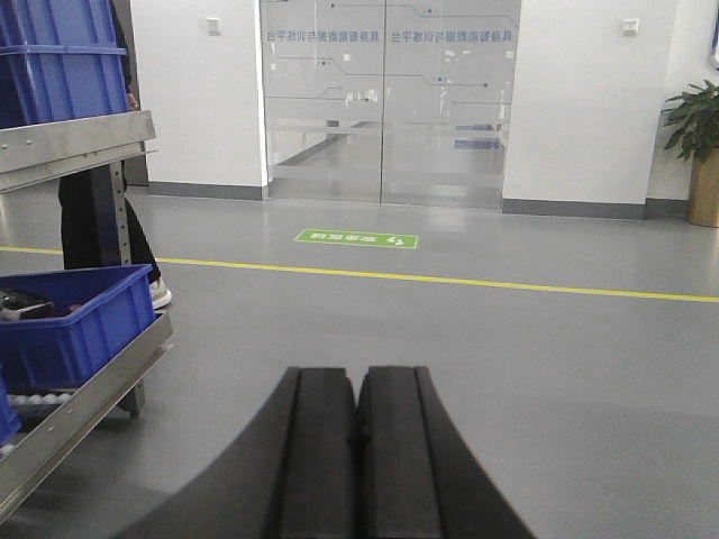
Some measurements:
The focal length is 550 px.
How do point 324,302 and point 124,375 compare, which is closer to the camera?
Point 124,375.
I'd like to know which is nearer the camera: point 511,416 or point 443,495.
Point 443,495.
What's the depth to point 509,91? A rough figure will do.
381 centimeters.
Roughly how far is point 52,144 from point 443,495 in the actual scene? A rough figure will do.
116 centimeters.
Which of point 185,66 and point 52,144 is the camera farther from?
Point 185,66.
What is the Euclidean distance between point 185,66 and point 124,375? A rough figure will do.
321 centimeters.
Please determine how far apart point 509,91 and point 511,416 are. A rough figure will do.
273 centimeters.
